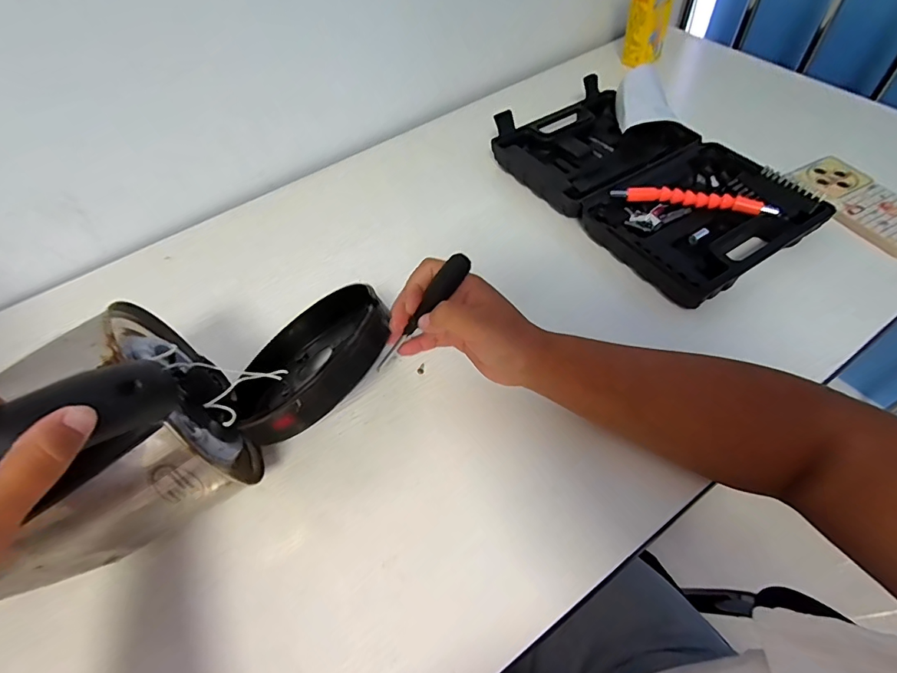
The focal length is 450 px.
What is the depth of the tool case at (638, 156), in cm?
53.5
